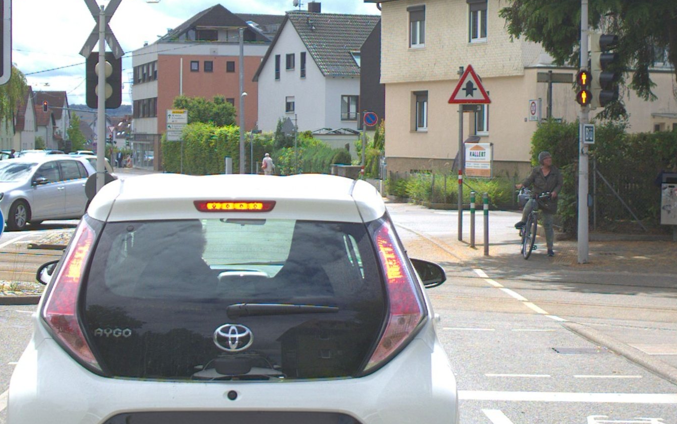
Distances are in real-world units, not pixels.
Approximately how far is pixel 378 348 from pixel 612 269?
19.9 meters

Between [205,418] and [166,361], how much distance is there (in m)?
0.24

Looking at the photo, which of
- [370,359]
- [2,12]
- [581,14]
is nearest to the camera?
[370,359]

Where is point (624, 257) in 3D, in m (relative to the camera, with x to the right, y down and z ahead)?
(4.50, 0.72, 27.01)

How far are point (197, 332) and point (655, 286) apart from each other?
60.1ft

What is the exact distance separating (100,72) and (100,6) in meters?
1.20

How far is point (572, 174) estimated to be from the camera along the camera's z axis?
89.4 ft

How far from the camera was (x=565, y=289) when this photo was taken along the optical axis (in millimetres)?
22855

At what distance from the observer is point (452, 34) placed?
5590 cm

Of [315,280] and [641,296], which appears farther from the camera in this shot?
[641,296]

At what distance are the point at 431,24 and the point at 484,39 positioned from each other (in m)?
3.57

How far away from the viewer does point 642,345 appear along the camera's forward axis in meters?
15.3

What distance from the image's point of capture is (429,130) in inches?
2274

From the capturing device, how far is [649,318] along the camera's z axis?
1931cm

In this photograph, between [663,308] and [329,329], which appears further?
[663,308]

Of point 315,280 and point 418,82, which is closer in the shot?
point 315,280

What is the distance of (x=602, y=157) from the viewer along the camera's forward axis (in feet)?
85.0

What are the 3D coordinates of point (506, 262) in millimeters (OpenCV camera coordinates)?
(2596, 770, 26367)

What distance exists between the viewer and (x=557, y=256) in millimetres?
27226

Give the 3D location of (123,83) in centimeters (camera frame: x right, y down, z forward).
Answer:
(-388, -231, 3076)

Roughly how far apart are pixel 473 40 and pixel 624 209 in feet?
84.3

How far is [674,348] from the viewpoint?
48.8 ft

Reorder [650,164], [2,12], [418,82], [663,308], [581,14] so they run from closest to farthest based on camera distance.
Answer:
[2,12] < [663,308] < [581,14] < [650,164] < [418,82]
